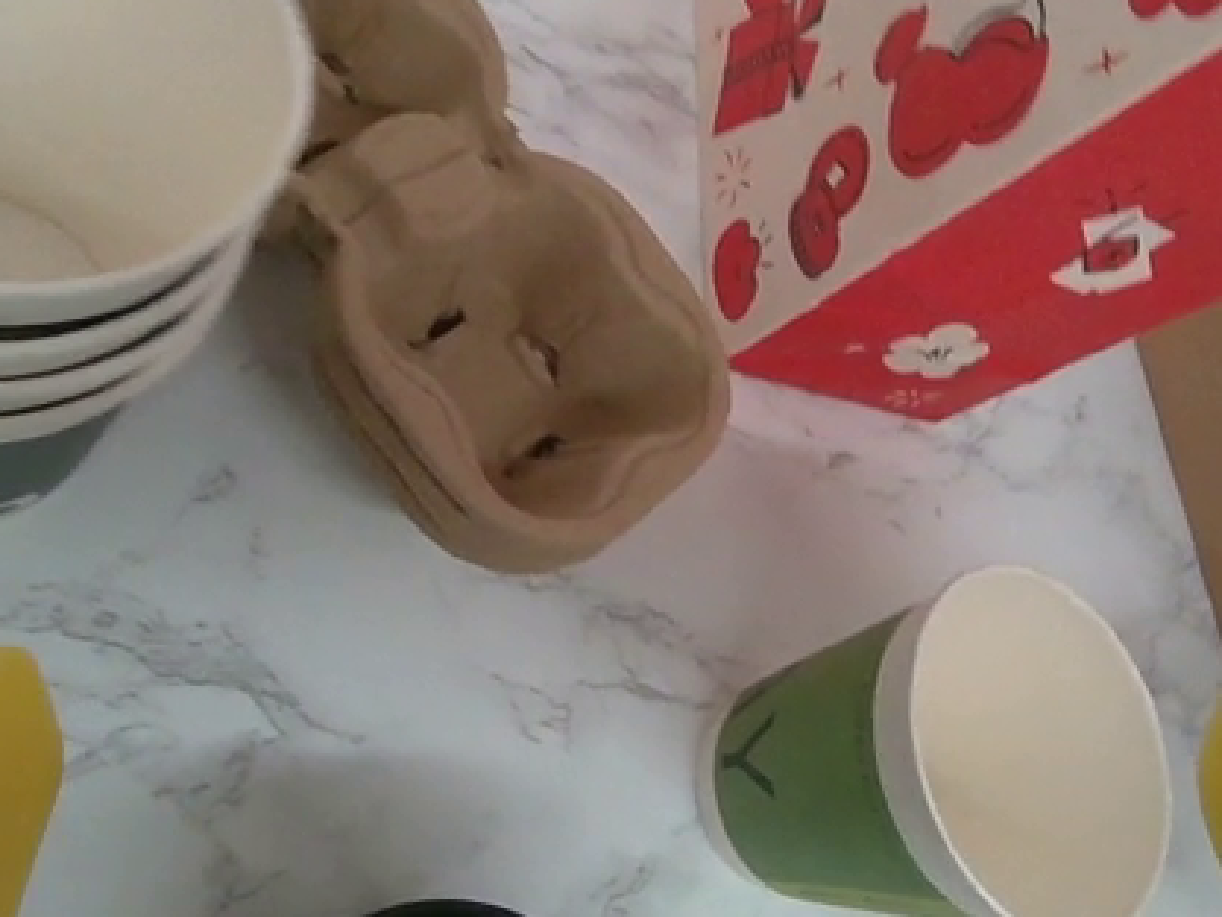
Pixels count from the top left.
> In image terms, which way, right or left, should the gripper shift to go from the brown moulded-pulp two-cup carrier over to the paper cup located at (1,60)?
Left
> Using a camera frame where z increases straight out from the lens, is the z value of the brown moulded-pulp two-cup carrier smaller than that of the paper cup located at (1,60)?
No
> If the robot grabbed the brown moulded-pulp two-cup carrier when it meant to grab the paper cup located at (1,60), did it err to the right or left?
Right
> To tow the lidless green cup located at (959,763) toward the nearer side edge of the picture, do you pull it left?
No
> In a re-render with exponential distance fog, which would show stronger contrast, the paper cup located at (1,60) or the brown moulded-pulp two-cup carrier?
The paper cup
